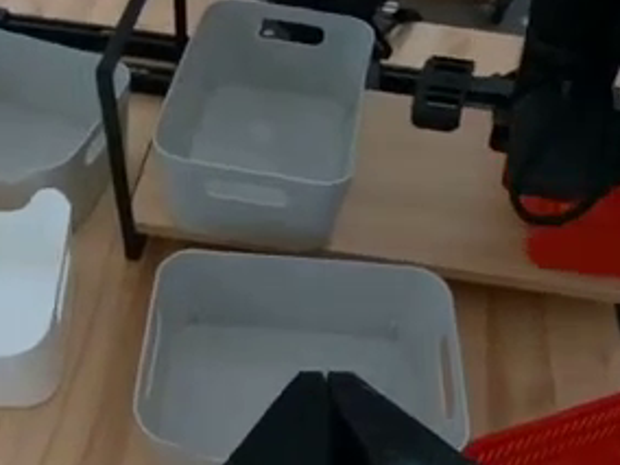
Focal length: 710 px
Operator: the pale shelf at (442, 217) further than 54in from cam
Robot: nope
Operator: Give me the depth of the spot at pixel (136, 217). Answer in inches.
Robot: 20.8in, roughly.
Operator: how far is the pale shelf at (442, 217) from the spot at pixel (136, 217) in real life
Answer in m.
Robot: Roughly 0.237m in a straight line.
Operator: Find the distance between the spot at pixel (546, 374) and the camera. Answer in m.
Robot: Roughly 0.535m from the viewpoint.
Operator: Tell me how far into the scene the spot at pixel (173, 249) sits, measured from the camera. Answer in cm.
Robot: I'd estimate 57.1cm.
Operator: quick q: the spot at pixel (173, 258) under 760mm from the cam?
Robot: yep
